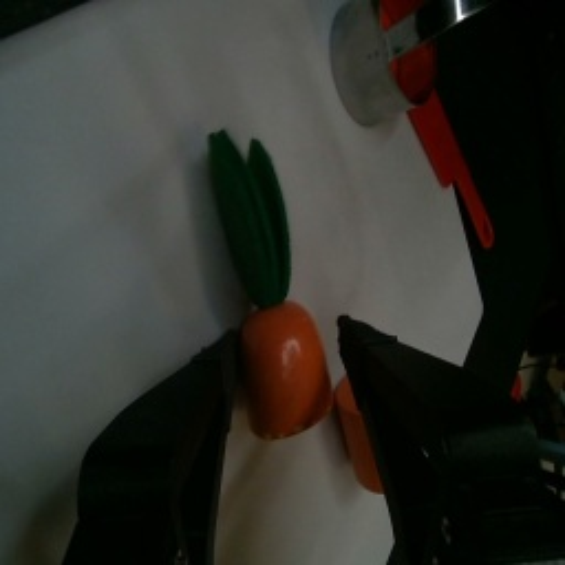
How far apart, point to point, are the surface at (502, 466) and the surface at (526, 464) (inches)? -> 0.2 in
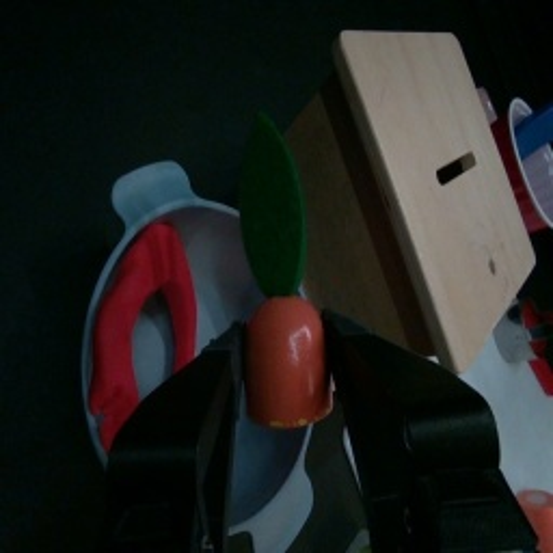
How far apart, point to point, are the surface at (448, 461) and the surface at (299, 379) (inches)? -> 2.1 in
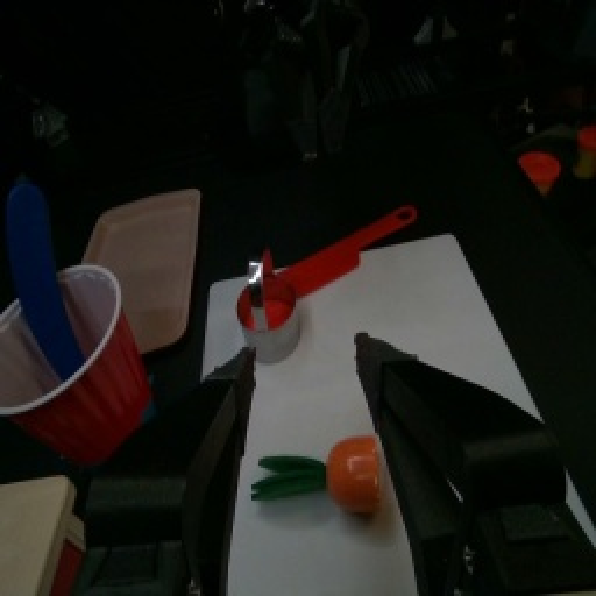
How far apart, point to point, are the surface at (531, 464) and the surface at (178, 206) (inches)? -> 19.2 in
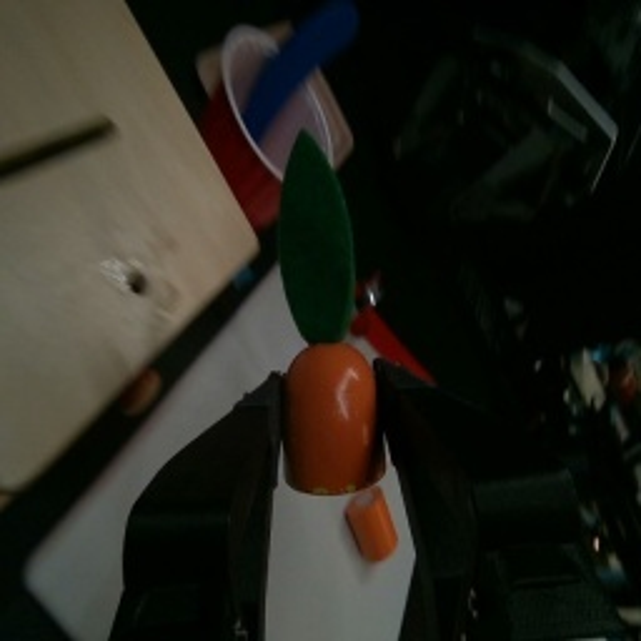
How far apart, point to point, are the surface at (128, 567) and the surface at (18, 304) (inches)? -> 4.2 in
